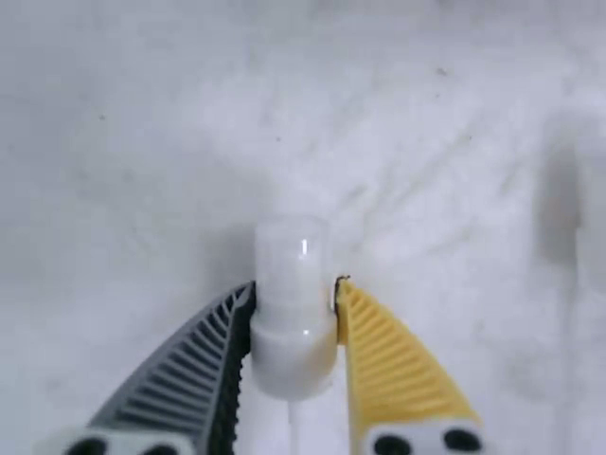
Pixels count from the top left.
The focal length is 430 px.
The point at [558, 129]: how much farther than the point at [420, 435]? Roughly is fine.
2 inches

